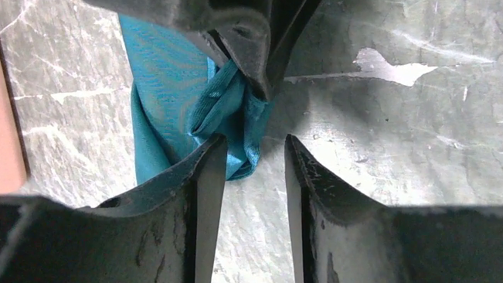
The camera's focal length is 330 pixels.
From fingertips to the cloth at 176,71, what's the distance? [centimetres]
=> It measures 8.3cm.
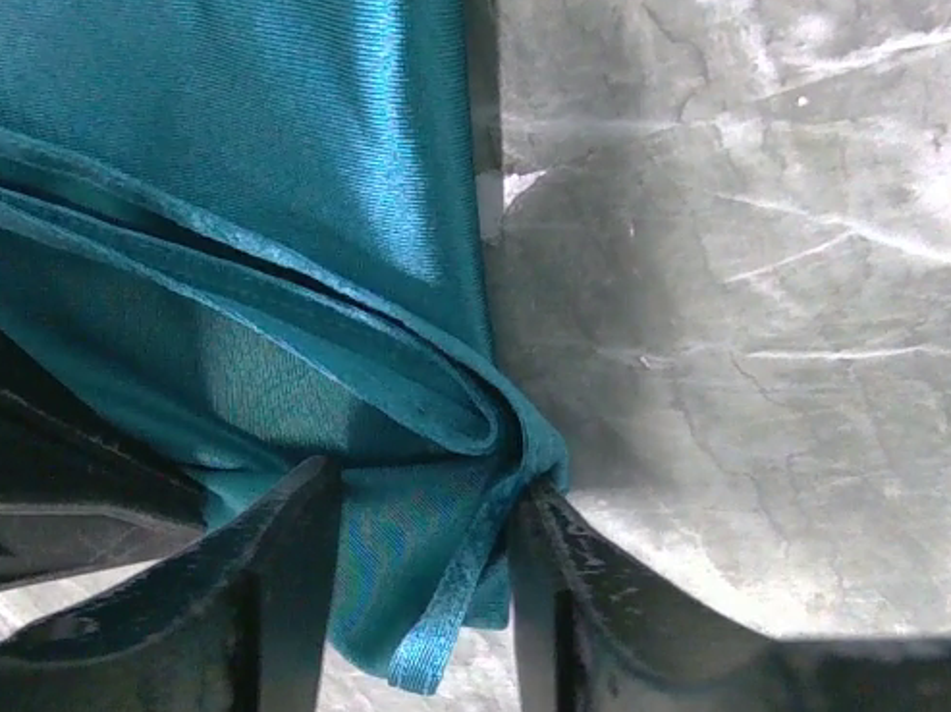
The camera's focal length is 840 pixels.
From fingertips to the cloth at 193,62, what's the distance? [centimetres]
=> It measures 7.8cm.
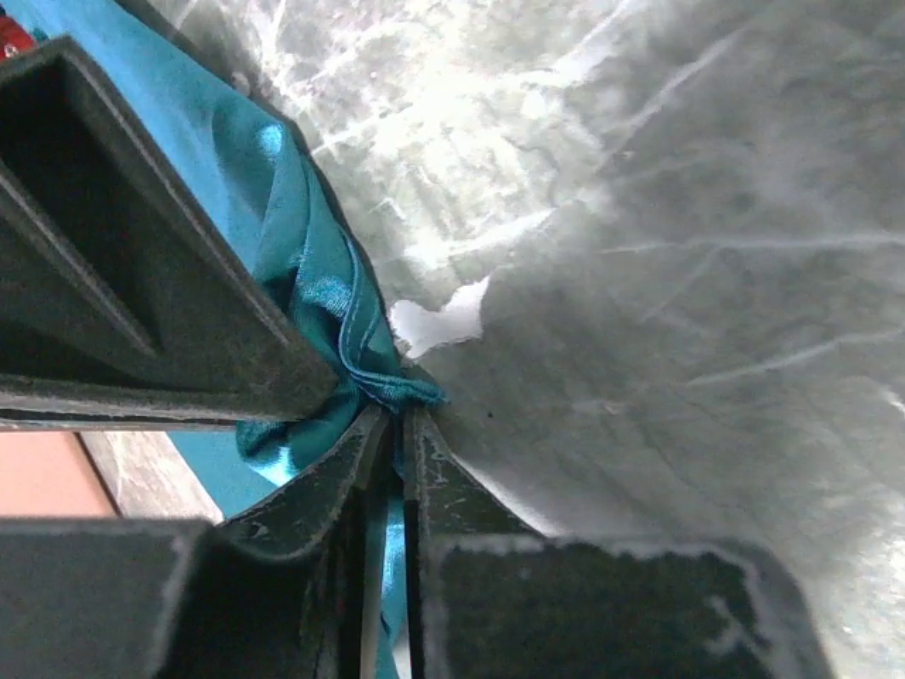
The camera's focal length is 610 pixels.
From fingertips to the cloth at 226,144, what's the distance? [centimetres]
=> It measures 8.3cm.
